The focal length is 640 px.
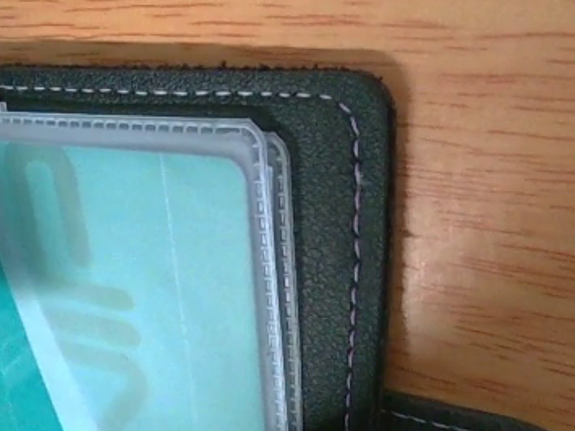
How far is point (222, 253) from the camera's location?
0.084m

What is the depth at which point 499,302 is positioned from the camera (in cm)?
7.2

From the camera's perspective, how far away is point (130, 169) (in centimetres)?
8.6

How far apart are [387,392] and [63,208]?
5.4 centimetres

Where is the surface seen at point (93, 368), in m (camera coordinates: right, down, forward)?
(-0.032, 0.025, 0.103)

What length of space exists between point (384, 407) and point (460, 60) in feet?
0.145

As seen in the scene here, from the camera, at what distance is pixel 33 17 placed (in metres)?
0.095

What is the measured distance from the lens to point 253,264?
0.270 ft

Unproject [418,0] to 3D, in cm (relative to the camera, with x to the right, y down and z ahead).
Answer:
(1.3, -2.2, 6.7)

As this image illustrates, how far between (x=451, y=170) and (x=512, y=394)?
28 millimetres

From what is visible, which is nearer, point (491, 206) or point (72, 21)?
point (491, 206)

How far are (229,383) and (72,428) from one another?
0.040m

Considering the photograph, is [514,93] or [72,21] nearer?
[514,93]

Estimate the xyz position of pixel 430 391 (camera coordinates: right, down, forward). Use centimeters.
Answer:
(1.8, 2.3, 8.0)

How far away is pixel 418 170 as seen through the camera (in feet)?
0.238

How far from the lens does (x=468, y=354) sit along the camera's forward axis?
7.6 centimetres

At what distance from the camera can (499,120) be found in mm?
67

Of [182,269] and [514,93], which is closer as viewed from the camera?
[514,93]

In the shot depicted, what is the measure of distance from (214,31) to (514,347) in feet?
0.171

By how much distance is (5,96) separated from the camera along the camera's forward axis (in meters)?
0.098
